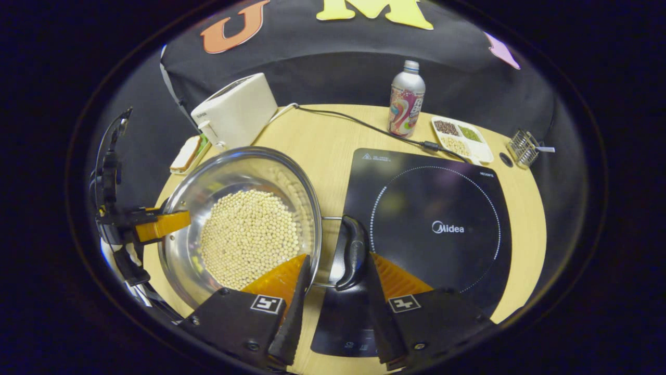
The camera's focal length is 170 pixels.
Work out how far the induction cooktop at (432, 229) is from the camera's viewpoint.
Answer:
181 mm.
Which one is more in the foreground, the point at (387, 100) or the point at (298, 124)?
Answer:
The point at (298, 124).
Estimate depth: the point at (347, 121).
Answer:
403 mm.
What depth would a depth sensor at the camera report for the point at (343, 174)?
Answer:
307 mm.
Is the distance from the camera to the point at (223, 266) smaller than the distance from the camera to the point at (321, 90)? (yes/no)
Answer:
Yes.
Camera-to-point at (419, 269) range?
Answer:
157 mm.
Calculate the distance from the induction cooktop at (432, 229) to the point at (298, 124).
Answer:
418 mm.
